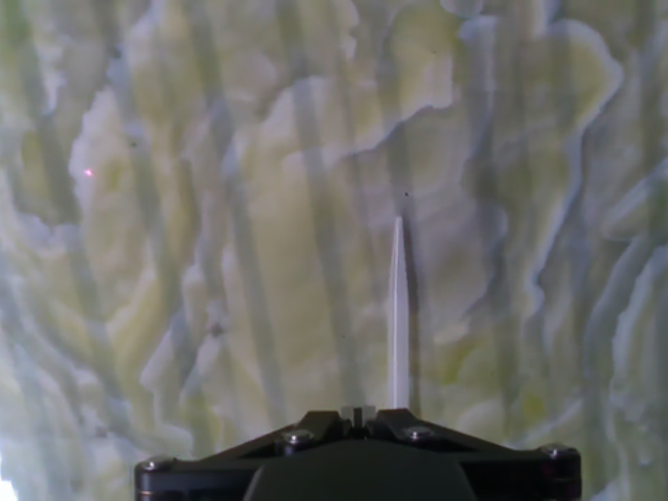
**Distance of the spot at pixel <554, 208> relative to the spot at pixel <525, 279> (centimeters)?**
About 4 centimeters

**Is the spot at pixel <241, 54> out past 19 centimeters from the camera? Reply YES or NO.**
YES

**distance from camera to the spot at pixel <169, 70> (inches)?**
About 11 inches

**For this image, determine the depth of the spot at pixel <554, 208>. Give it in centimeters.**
About 30 centimeters

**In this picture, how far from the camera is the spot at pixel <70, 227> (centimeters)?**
About 31 centimeters

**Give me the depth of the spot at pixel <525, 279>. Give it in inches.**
About 12 inches

